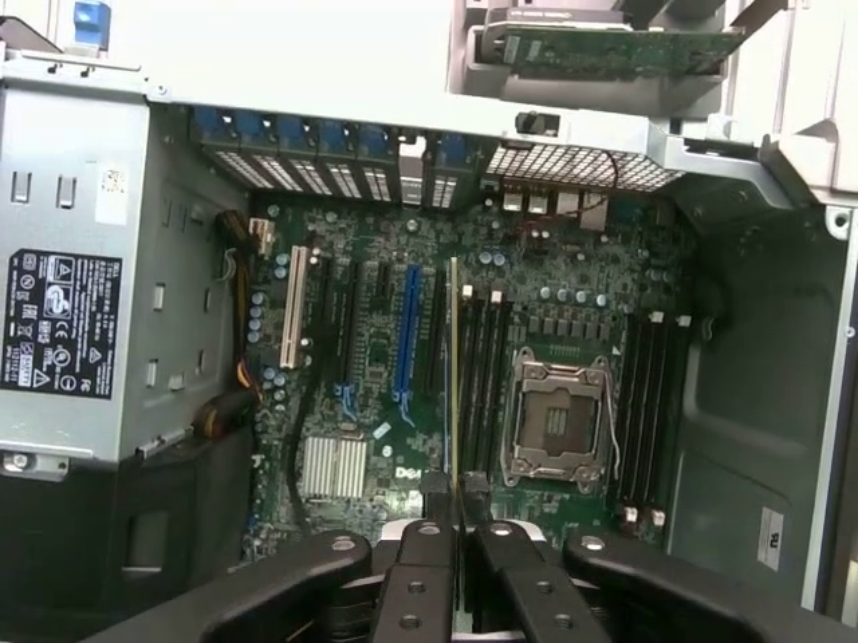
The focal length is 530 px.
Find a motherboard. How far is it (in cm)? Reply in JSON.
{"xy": [555, 351], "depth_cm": 38.9}
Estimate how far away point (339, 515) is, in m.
0.390
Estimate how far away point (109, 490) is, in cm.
23.7
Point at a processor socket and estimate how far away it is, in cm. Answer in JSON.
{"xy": [561, 418], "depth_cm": 38.8}
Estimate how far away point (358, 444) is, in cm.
38.3
